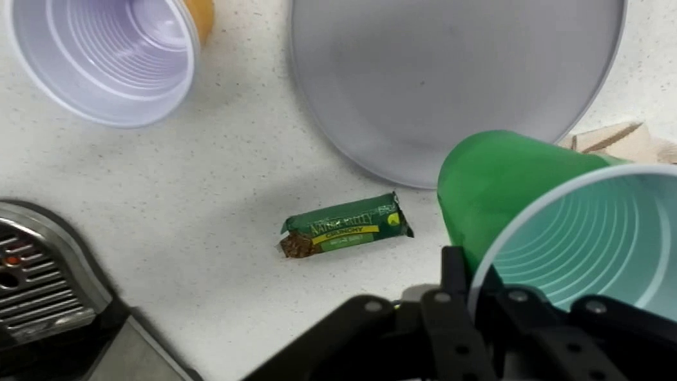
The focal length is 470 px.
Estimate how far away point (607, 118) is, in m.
0.427
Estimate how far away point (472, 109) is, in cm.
41.5
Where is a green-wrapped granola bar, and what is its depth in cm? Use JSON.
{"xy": [347, 226], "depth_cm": 45.5}
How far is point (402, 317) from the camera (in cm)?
12.6
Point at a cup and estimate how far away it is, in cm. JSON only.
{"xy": [505, 174], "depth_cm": 15.8}
